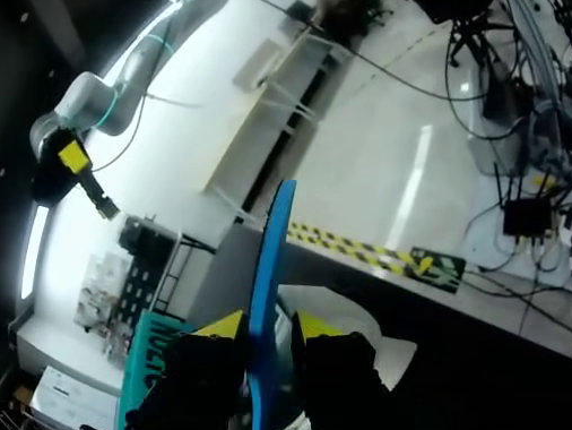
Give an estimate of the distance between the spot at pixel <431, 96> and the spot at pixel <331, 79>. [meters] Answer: 2.10 m.
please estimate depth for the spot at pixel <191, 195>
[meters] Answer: 2.71 m.
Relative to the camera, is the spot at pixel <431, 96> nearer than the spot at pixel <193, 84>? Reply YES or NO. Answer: YES.
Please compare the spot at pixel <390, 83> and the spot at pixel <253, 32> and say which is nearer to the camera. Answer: The spot at pixel <390, 83>.
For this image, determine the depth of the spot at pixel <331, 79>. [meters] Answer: 3.01 m.
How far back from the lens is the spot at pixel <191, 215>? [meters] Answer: 2.73 m.
